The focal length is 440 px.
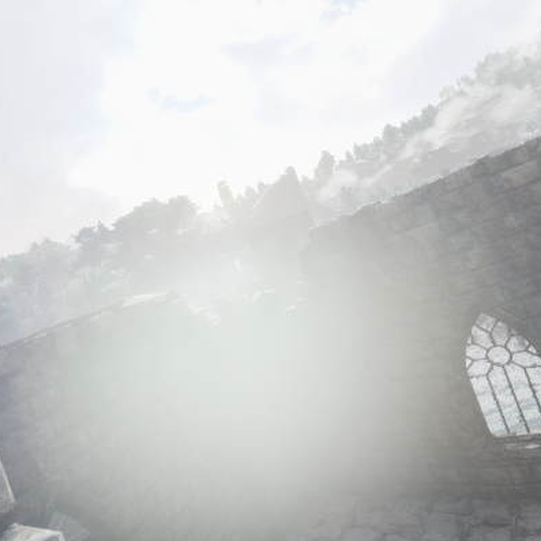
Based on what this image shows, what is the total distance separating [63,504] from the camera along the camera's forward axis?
6921 mm

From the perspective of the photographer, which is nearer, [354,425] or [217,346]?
[217,346]

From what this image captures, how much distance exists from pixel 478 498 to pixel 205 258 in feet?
231

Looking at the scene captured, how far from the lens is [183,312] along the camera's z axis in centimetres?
1023

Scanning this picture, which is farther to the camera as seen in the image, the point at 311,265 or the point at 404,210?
the point at 311,265

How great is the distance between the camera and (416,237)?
991 cm

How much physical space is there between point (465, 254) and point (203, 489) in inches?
289

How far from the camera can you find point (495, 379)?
28.1 m

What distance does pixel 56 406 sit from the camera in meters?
7.11

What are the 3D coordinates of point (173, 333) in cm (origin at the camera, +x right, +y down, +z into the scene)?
(-225, 141, 985)

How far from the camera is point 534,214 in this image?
893 centimetres

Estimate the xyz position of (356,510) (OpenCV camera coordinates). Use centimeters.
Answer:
(198, 578, 1134)

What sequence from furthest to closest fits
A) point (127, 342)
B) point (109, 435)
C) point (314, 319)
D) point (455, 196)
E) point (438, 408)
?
point (314, 319)
point (438, 408)
point (455, 196)
point (127, 342)
point (109, 435)

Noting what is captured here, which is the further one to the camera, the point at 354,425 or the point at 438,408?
the point at 354,425

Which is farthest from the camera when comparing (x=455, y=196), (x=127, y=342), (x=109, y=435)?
(x=455, y=196)

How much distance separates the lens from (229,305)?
41.1 feet

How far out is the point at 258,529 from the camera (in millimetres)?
10448

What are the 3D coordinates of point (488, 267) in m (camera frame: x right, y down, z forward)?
(4.35, -0.09, 9.47)

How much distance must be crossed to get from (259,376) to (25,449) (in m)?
6.48

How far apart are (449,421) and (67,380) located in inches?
325

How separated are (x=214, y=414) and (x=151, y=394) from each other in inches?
76.7

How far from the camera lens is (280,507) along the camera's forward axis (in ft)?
37.1

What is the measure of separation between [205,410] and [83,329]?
3515 mm
